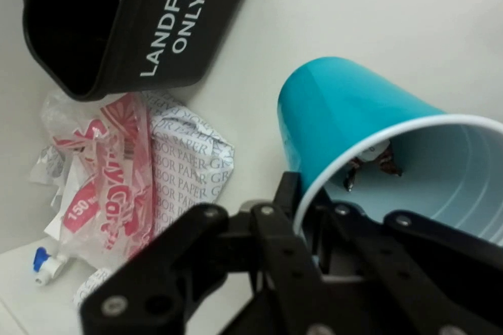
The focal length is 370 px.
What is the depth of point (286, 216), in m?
0.13
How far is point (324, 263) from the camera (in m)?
0.13
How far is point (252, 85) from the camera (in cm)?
41.5
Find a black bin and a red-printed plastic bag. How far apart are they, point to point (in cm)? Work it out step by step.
Black bin: at (172, 32), depth ≈ 34.6 cm
Red-printed plastic bag: at (106, 187), depth ≈ 44.2 cm
Offset across the image ≈ 18.0 cm
Depth offset = 44.2 - 34.6 = 9.6 cm
Distance = √(offset across the image² + depth offset²) = √(18.0² + 9.6²) = 20.4 cm
